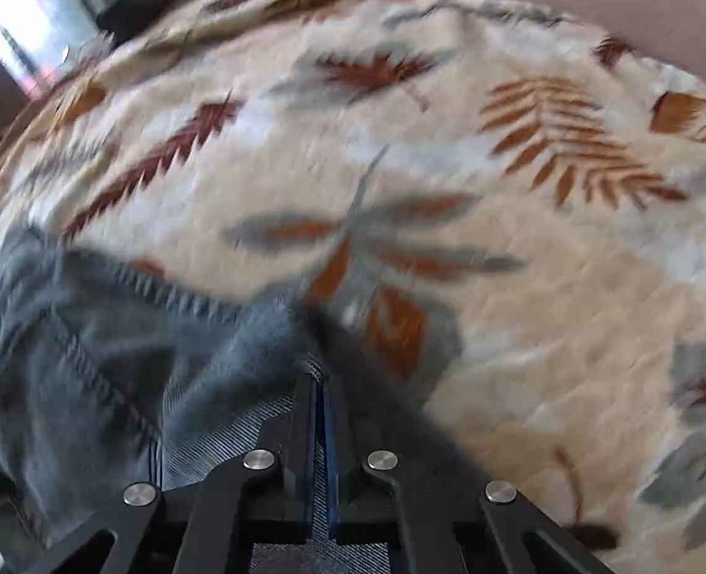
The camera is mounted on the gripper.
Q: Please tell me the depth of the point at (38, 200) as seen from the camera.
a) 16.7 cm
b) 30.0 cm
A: b) 30.0 cm
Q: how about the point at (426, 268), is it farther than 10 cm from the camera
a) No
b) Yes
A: b) Yes
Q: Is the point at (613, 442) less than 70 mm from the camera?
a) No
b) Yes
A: a) No
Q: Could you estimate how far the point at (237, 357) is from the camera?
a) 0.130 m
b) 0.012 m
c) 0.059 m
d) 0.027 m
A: a) 0.130 m
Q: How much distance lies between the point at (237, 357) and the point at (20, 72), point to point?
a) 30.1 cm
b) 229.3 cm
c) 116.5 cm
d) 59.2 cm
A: c) 116.5 cm
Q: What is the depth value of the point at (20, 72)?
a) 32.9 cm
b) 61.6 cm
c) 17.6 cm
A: b) 61.6 cm
